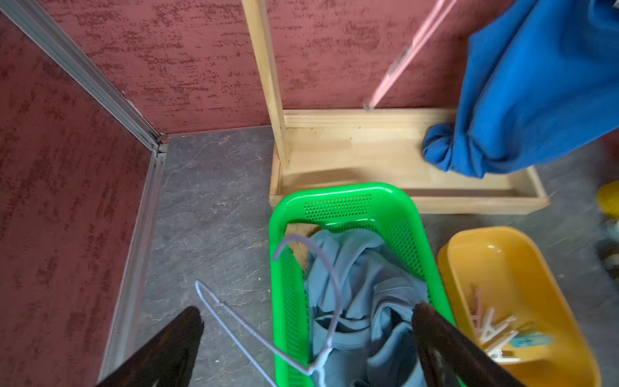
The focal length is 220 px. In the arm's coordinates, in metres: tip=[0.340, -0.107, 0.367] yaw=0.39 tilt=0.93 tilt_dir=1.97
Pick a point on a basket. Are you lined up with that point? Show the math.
Basket: at (372, 206)
Where the gripper would land, going straight down: (311, 309)
Error right in the image ~ 0.129 m
Error up in the image ~ 0.177 m
Image right, in the arm's axes = (cos(yaw), sin(yaw)) = (cos(0.39), sin(0.39)) = (0.925, 0.380)
Image up, in the arm's axes = (-sin(yaw), cos(yaw)) = (-0.380, 0.925)
Move = error right * image right + error up * image up = 0.129 * (0.925, 0.380) + 0.177 * (-0.380, 0.925) = (0.052, 0.213) m
Goal = tip + move = (0.340, -0.107) + (0.052, 0.213) = (0.392, 0.106) m
Length of the move = sqrt(0.052**2 + 0.213**2) = 0.219 m
Lined up (within 0.02 m)? 0.219 >= 0.02, so no
